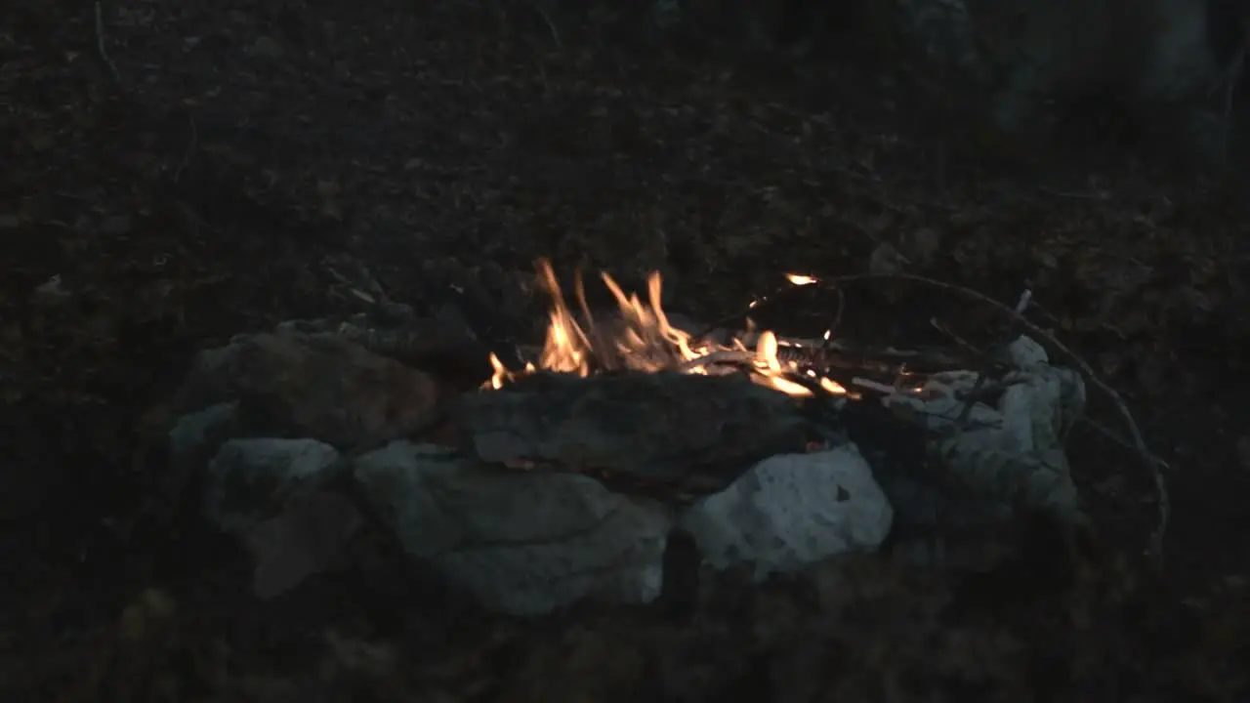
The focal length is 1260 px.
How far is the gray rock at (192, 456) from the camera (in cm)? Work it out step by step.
Edge pixels: (237, 401), (165, 490)
True size ≈ 36.7 cm
Apparent size = √((237 − 165)² + (490 − 401)²) = 114 px
Depth = focal length × true size / apparent size = 1260 × 36.7 / 114 = 405.6 cm
